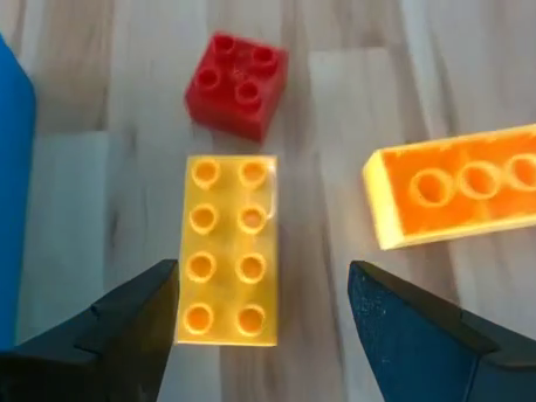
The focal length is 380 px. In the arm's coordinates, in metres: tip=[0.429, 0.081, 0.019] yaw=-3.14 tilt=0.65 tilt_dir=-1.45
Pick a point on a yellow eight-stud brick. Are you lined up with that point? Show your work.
Yellow eight-stud brick: pixel (228, 253)
Spot straight below the gripper: (272, 284)
Offset right in the image ≈ -0.013 m
Offset up in the image ≈ 0.010 m
Image right, in the arm's axes = (cos(yaw), sin(yaw)) = (cos(-3.14), sin(-3.14)) = (-1.000, -0.002)
Image up, in the arm's axes = (-sin(yaw), cos(yaw)) = (0.002, -1.000)
Move = offset right × image right + offset up × image up = -0.013 × (-1.000, -0.002) + 0.010 × (0.002, -1.000) = (0.013, -0.010) m
Target = tip + move = (0.429, 0.081) + (0.013, -0.010) = (0.442, 0.071) m
Length of the move = √(0.013² + (-0.010)²) = 0.016 m
Lined up (within 0.02 m)? 0.016 < 0.02, so yes
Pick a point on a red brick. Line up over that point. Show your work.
Red brick: pixel (236, 80)
Spot straight below the gripper: (272, 284)
Offset right in the image ≈ -0.011 m
Offset up in the image ≈ 0.076 m
Image right, in the arm's axes = (cos(yaw), sin(yaw)) = (cos(-3.14), sin(-3.14)) = (-1.000, -0.002)
Image up, in the arm's axes = (-sin(yaw), cos(yaw)) = (0.002, -1.000)
Move = offset right × image right + offset up × image up = -0.011 × (-1.000, -0.002) + 0.076 × (0.002, -1.000) = (0.011, -0.076) m
Target = tip + move = (0.429, 0.081) + (0.011, -0.076) = (0.440, 0.005) m
Length of the move = √(0.011² + (-0.076)²) = 0.077 m
Lined up before the move (within 0.02 m)? 0.077 ≥ 0.02, so no
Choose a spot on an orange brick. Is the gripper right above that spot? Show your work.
Orange brick: pixel (479, 200)
Spot straight below the gripper: (272, 284)
Offset right in the image ≈ 0.068 m
Offset up in the image ≈ 0.026 m
Image right, in the arm's axes = (cos(yaw), sin(yaw)) = (cos(-3.14), sin(-3.14)) = (-1.000, -0.002)
Image up, in the arm's axes = (-sin(yaw), cos(yaw)) = (0.002, -1.000)
Move = offset right × image right + offset up × image up = 0.068 × (-1.000, -0.002) + 0.026 × (0.002, -1.000) = (-0.068, -0.026) m
Target = tip + move = (0.429, 0.081) + (-0.068, -0.026) = (0.361, 0.055) m
Length of the move = √((-0.068)² + (-0.026)²) = 0.073 m
Lined up (within 0.02 m)? 0.073 ≥ 0.02, so no
